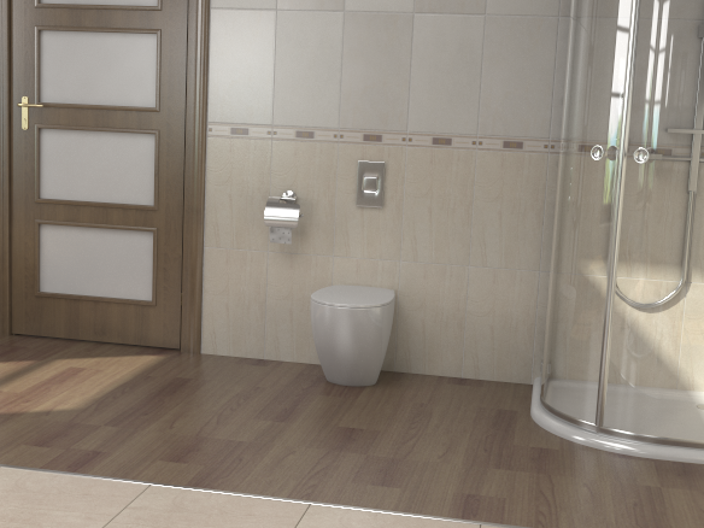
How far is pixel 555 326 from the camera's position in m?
4.05

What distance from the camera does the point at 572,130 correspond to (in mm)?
3936

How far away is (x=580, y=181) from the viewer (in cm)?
388

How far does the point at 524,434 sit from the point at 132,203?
2.15m

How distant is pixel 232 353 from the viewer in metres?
4.94

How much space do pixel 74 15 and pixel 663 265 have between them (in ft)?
9.40

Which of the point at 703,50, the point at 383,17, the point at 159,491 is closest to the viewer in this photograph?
the point at 159,491

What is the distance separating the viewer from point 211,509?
3061mm

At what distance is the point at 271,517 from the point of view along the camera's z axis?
3022 mm

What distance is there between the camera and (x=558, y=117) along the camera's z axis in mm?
4525

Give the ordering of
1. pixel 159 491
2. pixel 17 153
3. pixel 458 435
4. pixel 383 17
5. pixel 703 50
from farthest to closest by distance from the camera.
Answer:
pixel 17 153 → pixel 383 17 → pixel 458 435 → pixel 703 50 → pixel 159 491

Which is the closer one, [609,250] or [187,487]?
[187,487]

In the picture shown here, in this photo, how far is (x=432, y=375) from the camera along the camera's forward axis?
4770 millimetres

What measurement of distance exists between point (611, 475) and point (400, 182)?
1685mm

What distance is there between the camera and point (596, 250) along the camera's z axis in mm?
3823

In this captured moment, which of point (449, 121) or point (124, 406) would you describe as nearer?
point (124, 406)

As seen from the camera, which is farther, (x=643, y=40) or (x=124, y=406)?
(x=124, y=406)

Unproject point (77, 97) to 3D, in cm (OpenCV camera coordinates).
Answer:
(-127, -78, 495)

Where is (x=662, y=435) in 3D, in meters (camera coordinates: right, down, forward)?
(1.08, 0.60, 3.75)

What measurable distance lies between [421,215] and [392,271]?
284 millimetres

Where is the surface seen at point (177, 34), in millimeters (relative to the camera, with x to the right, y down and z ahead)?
(-783, -1031, 4801)

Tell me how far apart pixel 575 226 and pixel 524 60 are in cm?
94

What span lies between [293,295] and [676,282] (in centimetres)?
181
